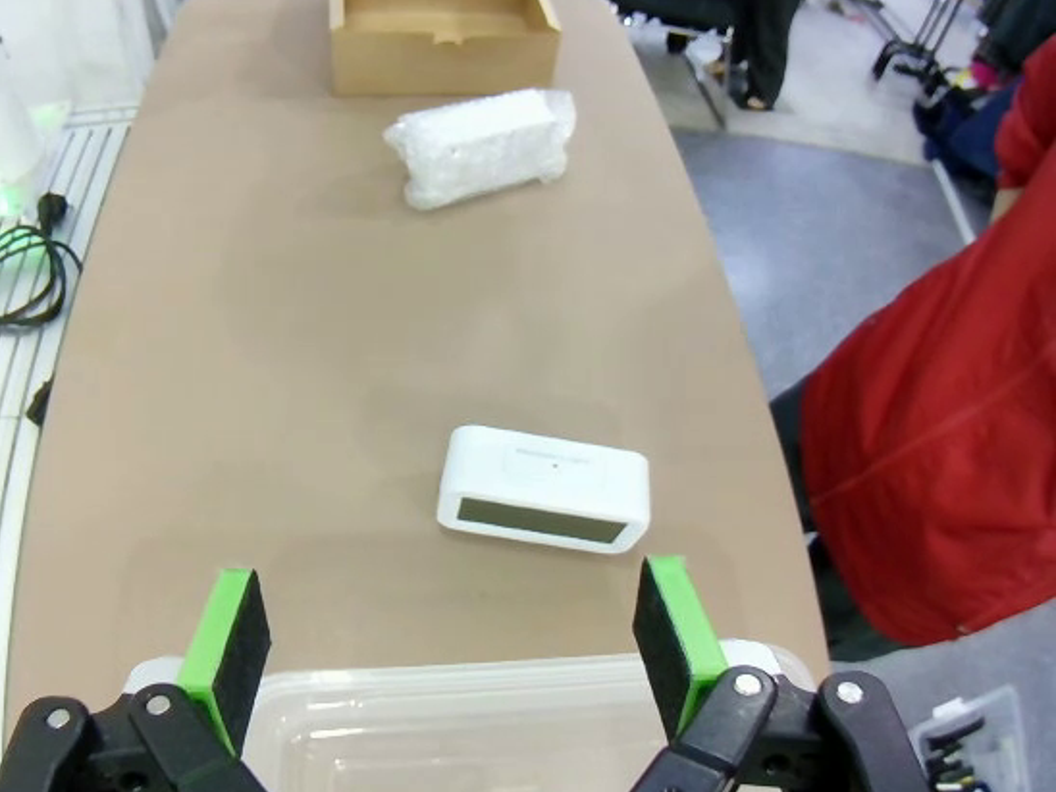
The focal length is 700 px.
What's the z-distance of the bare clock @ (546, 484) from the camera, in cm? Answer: Roughly 43.0 centimetres.
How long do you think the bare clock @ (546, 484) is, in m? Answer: I make the bare clock @ (546, 484) about 0.135 metres.
